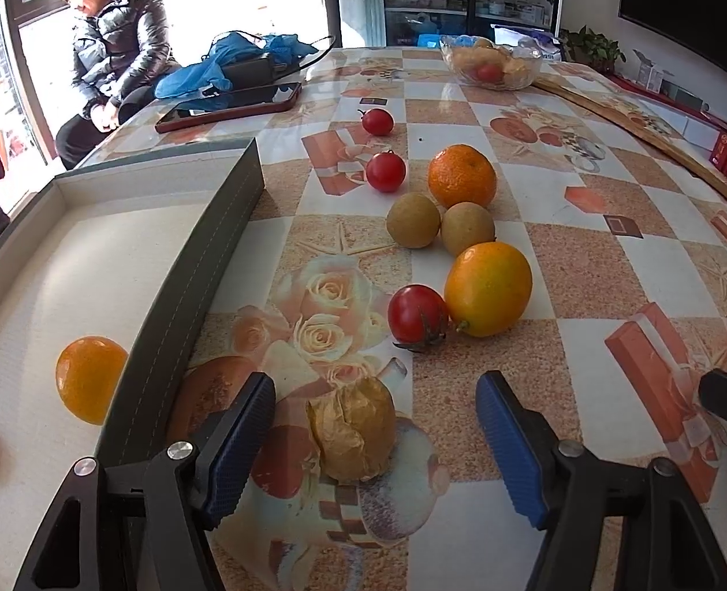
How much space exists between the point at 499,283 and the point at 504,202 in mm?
93

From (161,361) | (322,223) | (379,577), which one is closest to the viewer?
(379,577)

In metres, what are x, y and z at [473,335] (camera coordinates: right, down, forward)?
(0.040, 0.015, 0.126)

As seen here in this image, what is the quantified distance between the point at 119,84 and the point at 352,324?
4.485ft

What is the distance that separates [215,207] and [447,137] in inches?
7.15

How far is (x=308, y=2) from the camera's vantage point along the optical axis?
106.3 cm

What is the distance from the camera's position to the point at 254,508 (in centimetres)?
9.6

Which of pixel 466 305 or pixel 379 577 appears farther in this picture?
pixel 466 305

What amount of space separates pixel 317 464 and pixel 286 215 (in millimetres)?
133

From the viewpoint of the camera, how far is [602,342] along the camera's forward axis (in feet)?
0.417

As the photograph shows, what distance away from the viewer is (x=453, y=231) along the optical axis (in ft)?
0.498

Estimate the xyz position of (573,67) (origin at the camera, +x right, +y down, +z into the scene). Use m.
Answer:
(0.361, -0.396, 0.442)

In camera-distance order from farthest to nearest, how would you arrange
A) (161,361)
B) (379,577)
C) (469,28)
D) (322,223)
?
(469,28) → (322,223) → (161,361) → (379,577)

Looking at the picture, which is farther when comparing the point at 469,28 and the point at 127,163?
the point at 469,28

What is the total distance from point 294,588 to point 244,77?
46.1cm

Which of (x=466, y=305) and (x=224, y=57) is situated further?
(x=224, y=57)

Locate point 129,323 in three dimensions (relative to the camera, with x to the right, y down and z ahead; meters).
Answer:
(-0.113, 0.014, 0.144)

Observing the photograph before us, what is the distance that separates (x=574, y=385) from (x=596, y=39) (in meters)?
2.242

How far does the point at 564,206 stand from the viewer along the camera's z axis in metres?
0.188

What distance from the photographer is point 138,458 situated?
3.64 inches

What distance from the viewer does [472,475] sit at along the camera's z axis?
0.101m

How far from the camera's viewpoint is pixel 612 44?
126.7 cm

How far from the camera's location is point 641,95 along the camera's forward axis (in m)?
1.244
